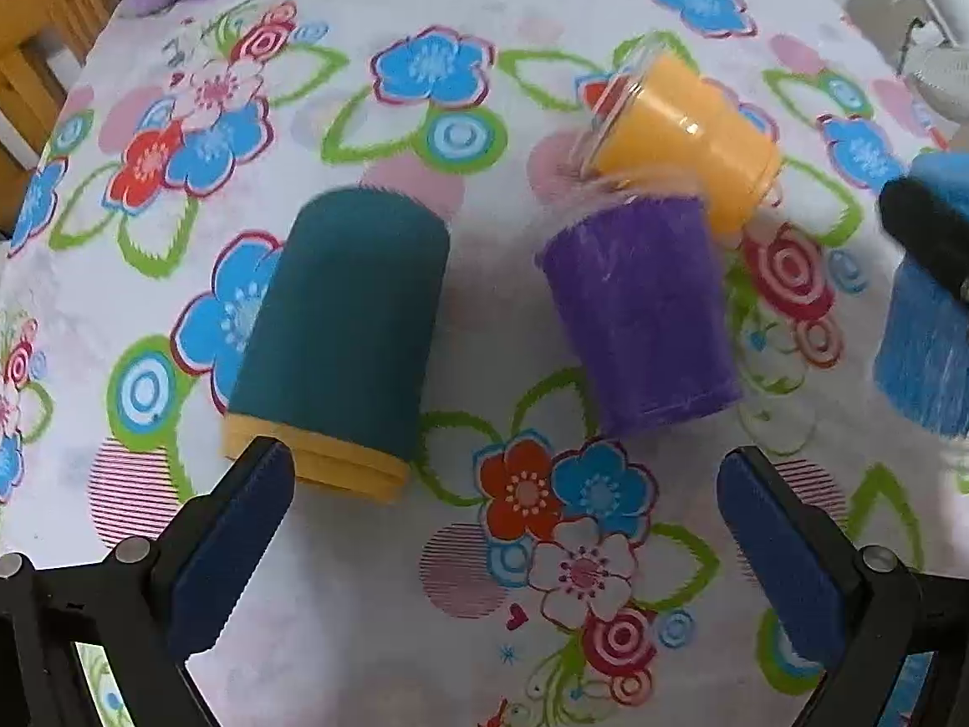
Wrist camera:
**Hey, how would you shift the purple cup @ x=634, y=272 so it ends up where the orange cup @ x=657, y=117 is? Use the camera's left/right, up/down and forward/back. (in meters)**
right 0.021; up 0.065; forward 0.035

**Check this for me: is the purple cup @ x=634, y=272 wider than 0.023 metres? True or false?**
True.

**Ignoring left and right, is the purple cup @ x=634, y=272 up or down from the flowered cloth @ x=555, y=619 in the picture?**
up

